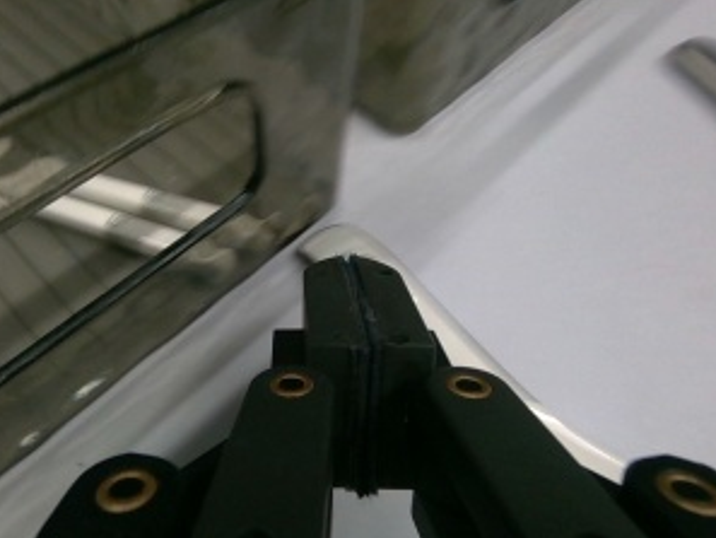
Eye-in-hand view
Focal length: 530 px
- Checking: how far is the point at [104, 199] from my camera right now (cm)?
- 13.9 cm.
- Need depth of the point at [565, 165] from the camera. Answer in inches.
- 6.9 in.
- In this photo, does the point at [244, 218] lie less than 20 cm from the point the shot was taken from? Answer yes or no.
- Yes.
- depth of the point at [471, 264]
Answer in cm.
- 15.2 cm.
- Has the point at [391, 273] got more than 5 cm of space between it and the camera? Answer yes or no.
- Yes.
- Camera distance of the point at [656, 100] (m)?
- 0.197 m.
